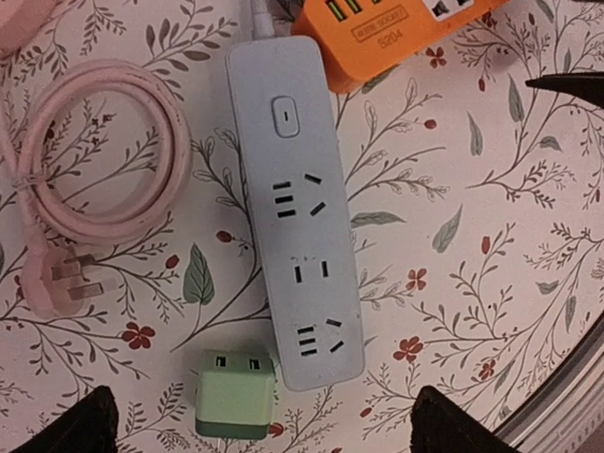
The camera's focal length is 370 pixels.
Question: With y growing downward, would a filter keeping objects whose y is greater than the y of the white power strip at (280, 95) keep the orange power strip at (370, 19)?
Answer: no

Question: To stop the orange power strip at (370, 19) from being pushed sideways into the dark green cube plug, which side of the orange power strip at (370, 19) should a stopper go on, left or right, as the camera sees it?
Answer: left

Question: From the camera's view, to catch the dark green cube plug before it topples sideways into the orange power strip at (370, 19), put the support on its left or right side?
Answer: right

